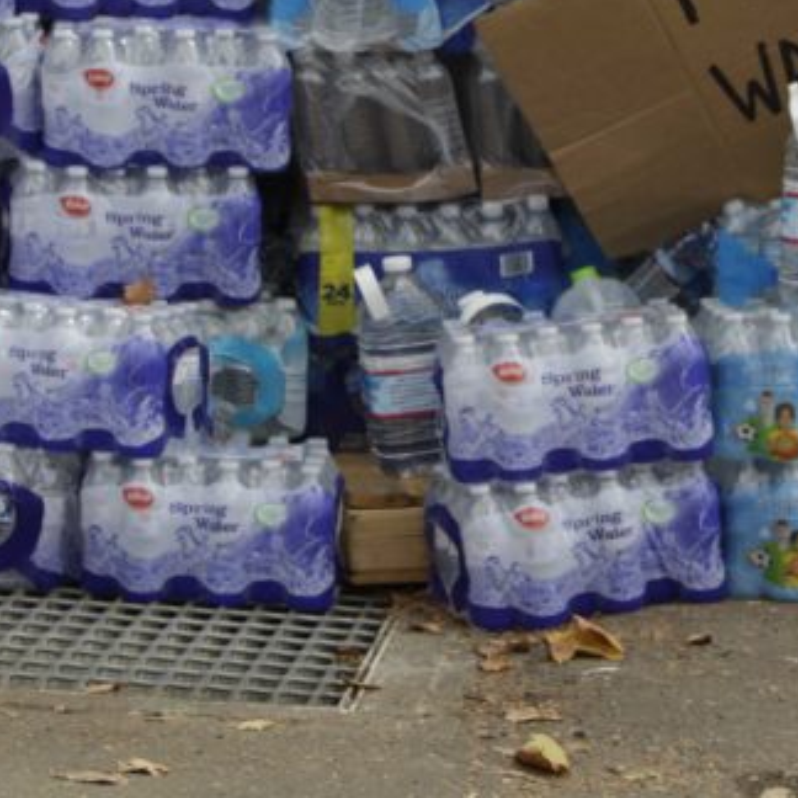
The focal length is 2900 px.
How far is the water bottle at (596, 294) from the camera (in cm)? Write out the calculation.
Endpoints: (551, 310), (639, 299)
Actual size ≈ 19.3 cm
Size in the image = √((639 − 551)² + (310 − 299)²) = 89 px
Distance from the camera = focal length × actual size / size in the image = 2900 × 19.3 / 89 = 628.9 cm
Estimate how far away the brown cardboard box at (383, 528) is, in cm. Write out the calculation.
Endpoints: (366, 453), (373, 589)
Actual size ≈ 29.3 cm
Size in the image = √((373 − 366)² + (589 − 453)²) = 136 px
Distance from the camera = focal length × actual size / size in the image = 2900 × 29.3 / 136 = 624.8 cm
